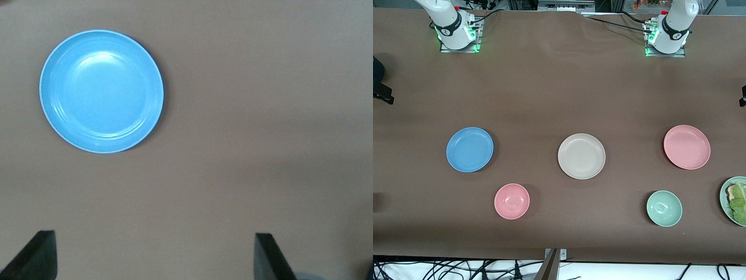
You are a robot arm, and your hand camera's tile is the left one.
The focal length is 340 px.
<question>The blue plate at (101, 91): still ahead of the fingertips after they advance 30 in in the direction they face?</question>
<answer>nope</answer>
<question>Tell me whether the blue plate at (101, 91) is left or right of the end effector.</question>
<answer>Left, judging by the image.</answer>
